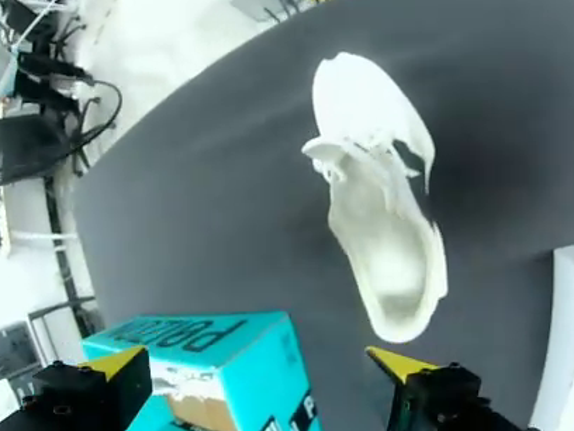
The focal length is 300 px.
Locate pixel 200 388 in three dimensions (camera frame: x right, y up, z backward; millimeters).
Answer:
(-124, -252, -370)

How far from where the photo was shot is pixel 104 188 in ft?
1.927

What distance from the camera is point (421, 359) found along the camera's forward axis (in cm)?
31.3

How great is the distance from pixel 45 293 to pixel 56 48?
2502mm

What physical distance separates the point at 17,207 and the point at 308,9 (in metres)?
3.103

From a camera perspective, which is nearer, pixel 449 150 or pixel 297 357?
pixel 449 150

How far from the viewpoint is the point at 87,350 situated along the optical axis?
442mm

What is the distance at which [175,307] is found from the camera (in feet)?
1.679

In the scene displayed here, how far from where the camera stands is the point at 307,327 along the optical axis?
38.5cm

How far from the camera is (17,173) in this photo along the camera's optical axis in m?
1.245

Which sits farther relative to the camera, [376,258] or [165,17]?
[165,17]

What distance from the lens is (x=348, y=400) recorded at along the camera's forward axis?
1.197 feet

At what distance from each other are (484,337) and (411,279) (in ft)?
0.524

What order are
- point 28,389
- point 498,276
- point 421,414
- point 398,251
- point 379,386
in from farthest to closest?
point 28,389, point 498,276, point 398,251, point 379,386, point 421,414

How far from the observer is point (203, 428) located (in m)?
0.516

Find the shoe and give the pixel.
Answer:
(384, 217)

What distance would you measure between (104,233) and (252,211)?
0.432 meters

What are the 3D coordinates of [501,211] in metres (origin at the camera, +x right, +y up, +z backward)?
(0.232, 0.009, -0.260)
